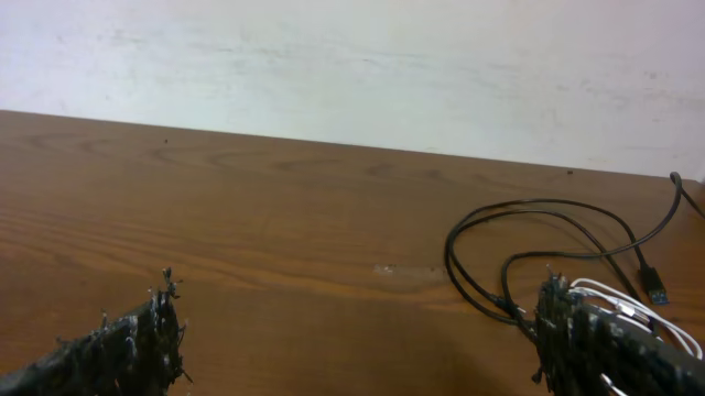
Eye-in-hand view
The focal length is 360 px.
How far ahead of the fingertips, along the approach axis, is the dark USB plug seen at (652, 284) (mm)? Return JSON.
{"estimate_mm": 215}
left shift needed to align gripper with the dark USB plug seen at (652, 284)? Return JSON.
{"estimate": false}
